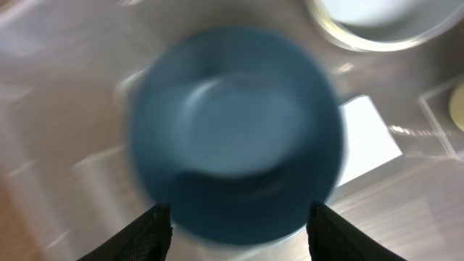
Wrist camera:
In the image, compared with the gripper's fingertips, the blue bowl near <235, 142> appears higher.
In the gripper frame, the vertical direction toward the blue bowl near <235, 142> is down.
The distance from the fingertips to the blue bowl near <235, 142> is 13.5 cm.
